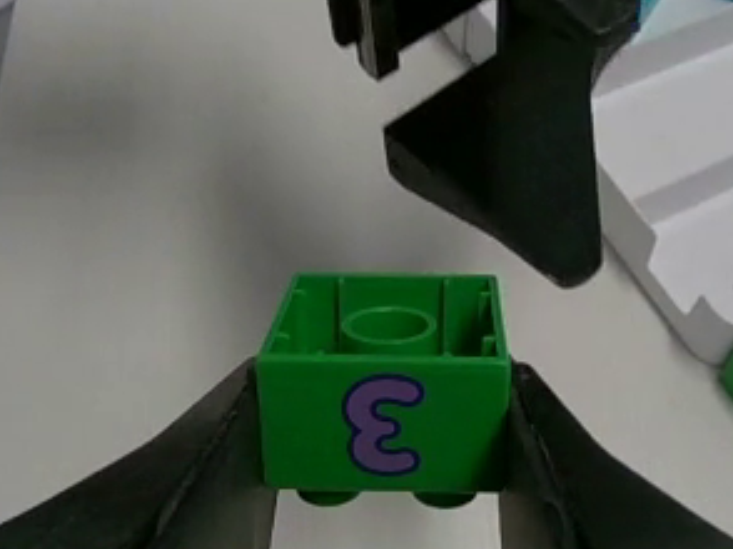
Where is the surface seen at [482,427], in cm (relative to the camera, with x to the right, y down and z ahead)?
(1.5, 2.0, 12.5)

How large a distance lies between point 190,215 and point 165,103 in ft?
0.244

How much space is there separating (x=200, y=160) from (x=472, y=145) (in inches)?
9.84

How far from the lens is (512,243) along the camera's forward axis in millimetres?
252

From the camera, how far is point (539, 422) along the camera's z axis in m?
0.115

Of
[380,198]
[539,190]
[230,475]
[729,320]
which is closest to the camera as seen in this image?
[230,475]

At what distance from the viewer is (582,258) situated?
24.4 centimetres

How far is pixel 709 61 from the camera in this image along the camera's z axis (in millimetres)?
520

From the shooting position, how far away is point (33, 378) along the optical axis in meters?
0.427

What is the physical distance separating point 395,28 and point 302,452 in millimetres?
176

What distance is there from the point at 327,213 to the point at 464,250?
6.8 centimetres

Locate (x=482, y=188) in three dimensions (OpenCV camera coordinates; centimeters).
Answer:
(3.1, -2.3, 26.0)

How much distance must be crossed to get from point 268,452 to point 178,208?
1.172 ft

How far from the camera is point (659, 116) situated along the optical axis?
49.9 cm

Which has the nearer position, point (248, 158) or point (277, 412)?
point (277, 412)

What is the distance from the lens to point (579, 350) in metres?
0.430

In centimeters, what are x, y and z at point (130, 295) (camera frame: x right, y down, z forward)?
(-10.6, 1.0, 44.9)

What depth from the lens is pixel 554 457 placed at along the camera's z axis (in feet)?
0.337

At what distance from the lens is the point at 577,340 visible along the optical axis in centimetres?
43.2

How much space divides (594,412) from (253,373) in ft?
0.999

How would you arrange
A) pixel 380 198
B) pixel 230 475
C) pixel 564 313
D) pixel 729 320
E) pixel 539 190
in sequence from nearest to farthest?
pixel 230 475 < pixel 539 190 < pixel 729 320 < pixel 564 313 < pixel 380 198

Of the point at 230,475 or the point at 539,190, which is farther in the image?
the point at 539,190

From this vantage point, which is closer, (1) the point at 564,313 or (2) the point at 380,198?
(1) the point at 564,313
